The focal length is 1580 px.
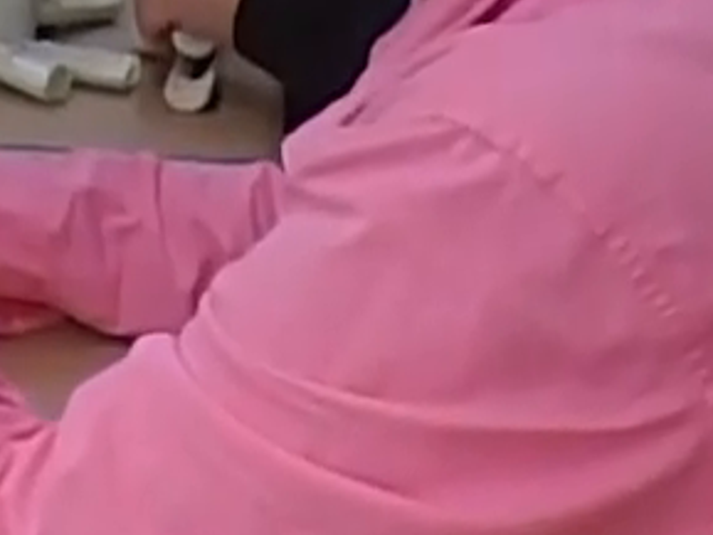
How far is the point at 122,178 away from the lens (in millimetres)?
741

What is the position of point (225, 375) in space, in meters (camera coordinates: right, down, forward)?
(-0.034, 0.028, 0.412)

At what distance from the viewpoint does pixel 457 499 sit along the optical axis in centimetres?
39.4

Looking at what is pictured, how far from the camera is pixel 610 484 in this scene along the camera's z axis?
0.395 m

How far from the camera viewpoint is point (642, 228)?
0.379 meters

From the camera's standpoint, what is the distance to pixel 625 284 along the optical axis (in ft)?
1.249

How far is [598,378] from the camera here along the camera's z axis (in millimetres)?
386

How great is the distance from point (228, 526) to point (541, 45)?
14.8 cm

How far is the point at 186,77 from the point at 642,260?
70.6cm

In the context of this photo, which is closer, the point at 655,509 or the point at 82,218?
the point at 655,509

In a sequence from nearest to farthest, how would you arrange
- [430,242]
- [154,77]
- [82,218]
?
[430,242] < [82,218] < [154,77]

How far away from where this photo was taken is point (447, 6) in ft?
1.500

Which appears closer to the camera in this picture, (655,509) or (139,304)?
(655,509)

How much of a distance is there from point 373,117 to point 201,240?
0.341 meters

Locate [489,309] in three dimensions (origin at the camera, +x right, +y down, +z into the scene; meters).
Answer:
(0.032, 0.010, 0.383)

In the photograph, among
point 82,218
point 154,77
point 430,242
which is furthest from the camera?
point 154,77

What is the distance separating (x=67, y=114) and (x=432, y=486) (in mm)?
698

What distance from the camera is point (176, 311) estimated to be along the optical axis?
2.518 feet

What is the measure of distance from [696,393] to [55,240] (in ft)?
1.350

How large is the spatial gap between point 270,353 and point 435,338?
0.152ft

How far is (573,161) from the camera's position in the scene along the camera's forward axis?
1.251 feet

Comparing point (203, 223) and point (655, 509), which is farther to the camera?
point (203, 223)

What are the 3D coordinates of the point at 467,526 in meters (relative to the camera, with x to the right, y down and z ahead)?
(0.028, 0.065, 0.396)
